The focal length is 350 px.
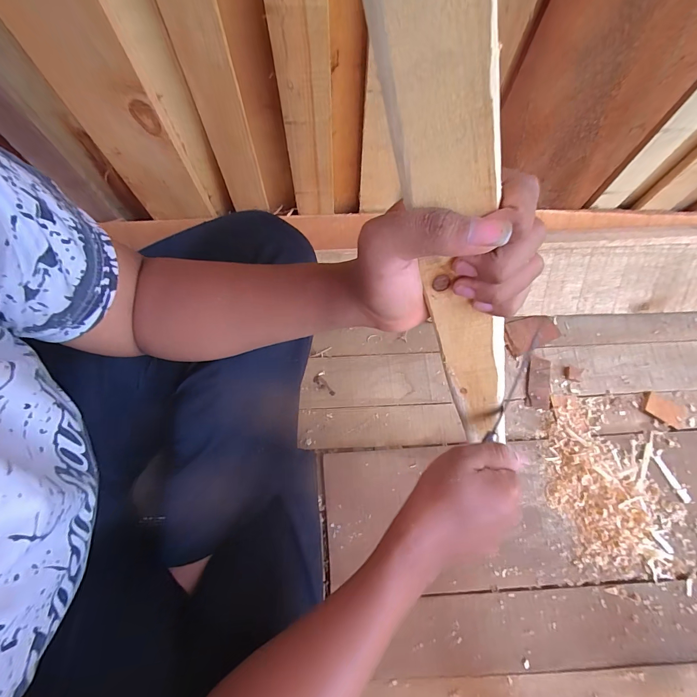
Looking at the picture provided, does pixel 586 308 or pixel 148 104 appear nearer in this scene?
pixel 148 104

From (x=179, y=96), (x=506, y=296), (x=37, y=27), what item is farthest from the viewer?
(x=179, y=96)

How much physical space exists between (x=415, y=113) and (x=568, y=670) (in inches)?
25.78

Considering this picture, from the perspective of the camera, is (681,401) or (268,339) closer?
(268,339)

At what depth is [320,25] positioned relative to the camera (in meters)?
0.310

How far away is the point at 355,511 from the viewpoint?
0.512 metres

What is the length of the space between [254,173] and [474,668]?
72.5 centimetres

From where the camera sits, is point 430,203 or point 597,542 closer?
point 430,203

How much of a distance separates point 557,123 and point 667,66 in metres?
0.104

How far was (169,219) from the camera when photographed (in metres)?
0.522

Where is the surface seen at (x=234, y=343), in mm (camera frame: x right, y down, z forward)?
(-101, -5, 308)

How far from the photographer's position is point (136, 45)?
1.103ft

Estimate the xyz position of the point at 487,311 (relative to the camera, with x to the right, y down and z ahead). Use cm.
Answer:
(8.8, -2.3, 22.0)

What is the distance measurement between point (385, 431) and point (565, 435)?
280 millimetres

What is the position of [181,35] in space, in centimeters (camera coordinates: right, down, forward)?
(-15.9, -29.9, 33.3)

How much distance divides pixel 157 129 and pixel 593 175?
58.0cm

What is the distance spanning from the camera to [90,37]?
31.2cm

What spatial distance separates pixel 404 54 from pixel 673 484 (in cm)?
69.6

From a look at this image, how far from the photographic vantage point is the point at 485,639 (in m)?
0.466

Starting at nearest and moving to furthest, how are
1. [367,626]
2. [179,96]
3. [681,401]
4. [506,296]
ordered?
[506,296]
[367,626]
[179,96]
[681,401]

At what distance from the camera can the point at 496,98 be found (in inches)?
5.45

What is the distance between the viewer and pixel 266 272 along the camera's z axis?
283 mm

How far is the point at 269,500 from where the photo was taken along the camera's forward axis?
0.422 m
